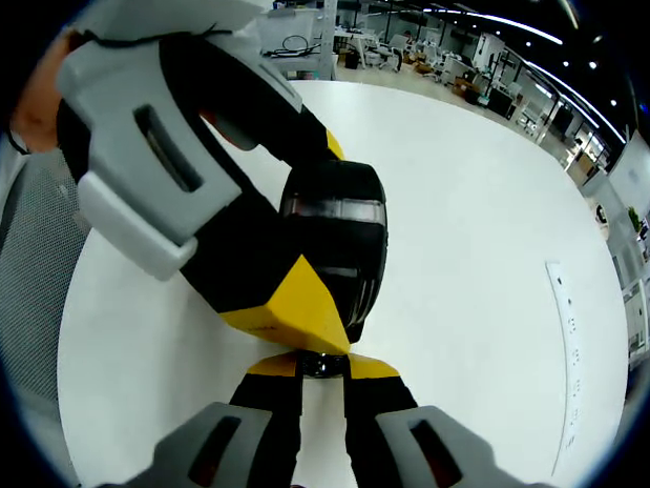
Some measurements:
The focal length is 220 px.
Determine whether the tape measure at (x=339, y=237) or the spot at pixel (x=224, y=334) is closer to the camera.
the tape measure at (x=339, y=237)
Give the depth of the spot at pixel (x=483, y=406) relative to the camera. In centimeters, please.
9.8 centimeters
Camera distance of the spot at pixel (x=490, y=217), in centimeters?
19.7 centimeters
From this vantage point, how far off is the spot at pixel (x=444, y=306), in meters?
0.142 meters
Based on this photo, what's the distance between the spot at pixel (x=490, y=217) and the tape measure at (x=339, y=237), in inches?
8.6 inches
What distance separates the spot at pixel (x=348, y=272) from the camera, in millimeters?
75 millimeters
